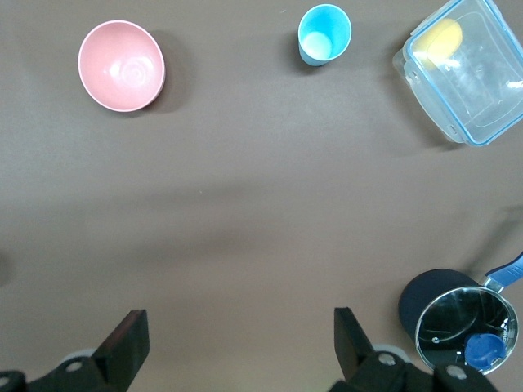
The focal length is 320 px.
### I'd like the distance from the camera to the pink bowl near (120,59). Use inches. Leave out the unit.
20.4

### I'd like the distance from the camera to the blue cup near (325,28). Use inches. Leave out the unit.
19.7

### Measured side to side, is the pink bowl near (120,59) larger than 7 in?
No.

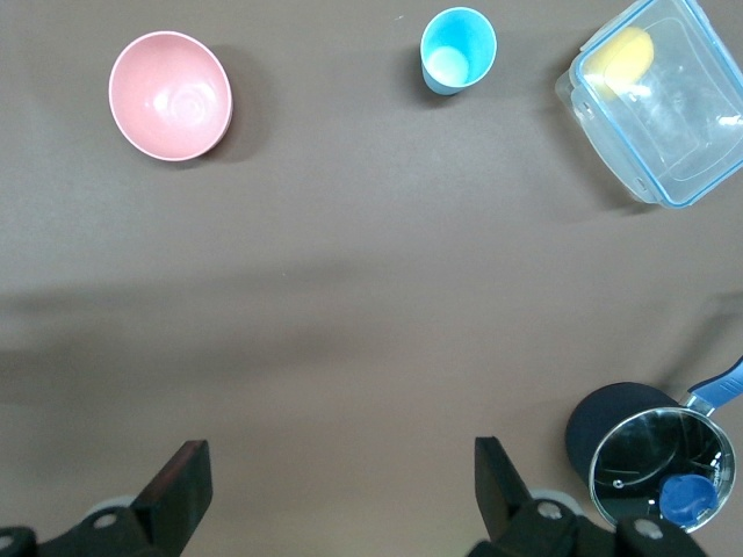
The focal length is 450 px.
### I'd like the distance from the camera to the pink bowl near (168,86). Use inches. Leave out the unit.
20.3

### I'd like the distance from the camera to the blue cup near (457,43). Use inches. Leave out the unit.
19.8

